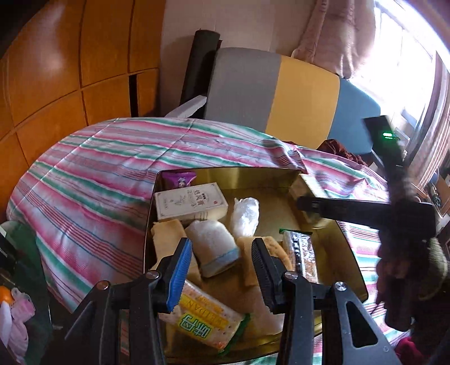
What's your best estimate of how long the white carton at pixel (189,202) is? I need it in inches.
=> I'd say 3.9 in.
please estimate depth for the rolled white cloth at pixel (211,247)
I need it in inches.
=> The depth is 8.1 in.
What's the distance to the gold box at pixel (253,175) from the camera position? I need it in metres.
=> Approximately 0.332 m.
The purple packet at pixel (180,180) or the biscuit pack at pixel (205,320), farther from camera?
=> The purple packet is deeper.
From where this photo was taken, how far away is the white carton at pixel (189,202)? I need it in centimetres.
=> 24.5 cm, roughly.
